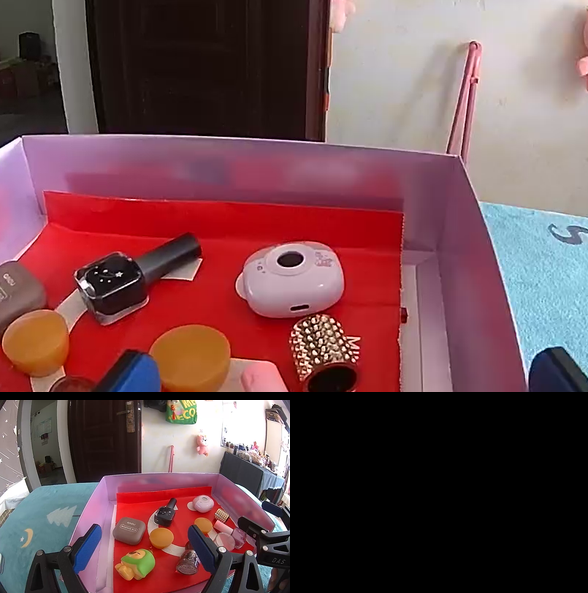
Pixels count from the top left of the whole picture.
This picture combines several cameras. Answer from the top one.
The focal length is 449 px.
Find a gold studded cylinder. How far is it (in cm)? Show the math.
Location: (326, 352)
Edge pixels: (294, 364), (359, 349)
Apparent size = sqrt((359 - 294)**2 + (364 - 349)**2) = 67 px
Real size ~ 2.7 cm
Depth = focal length * real size / apparent size = 449 * 2.7 / 67 = 18.1 cm
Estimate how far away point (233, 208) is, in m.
0.26
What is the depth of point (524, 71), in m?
1.06
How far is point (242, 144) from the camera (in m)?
0.25
